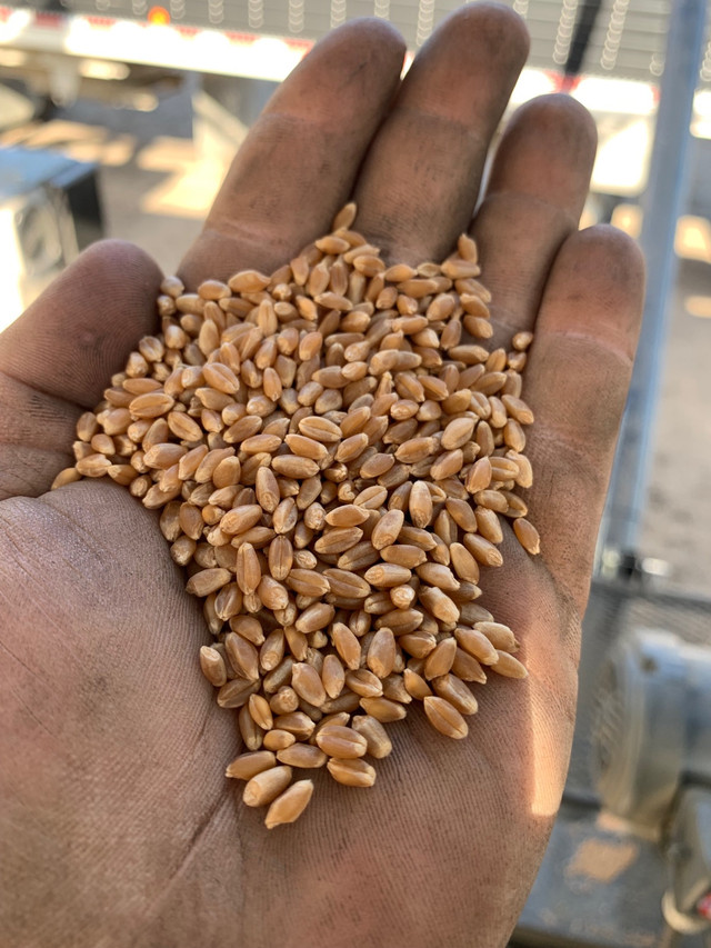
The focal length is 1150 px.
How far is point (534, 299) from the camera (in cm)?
19.8
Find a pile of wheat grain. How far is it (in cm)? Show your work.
Location: (329, 492)
Endpoints: (338, 217), (356, 786)
Apparent span = √((356 − 338)² + (786 − 217)²) = 569 px
Actual span ≈ 8.6 cm
Depth = focal length × actual span / apparent span = 1150 × 8.6 / 569 = 17.4 cm
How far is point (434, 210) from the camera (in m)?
0.203
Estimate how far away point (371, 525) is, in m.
0.171
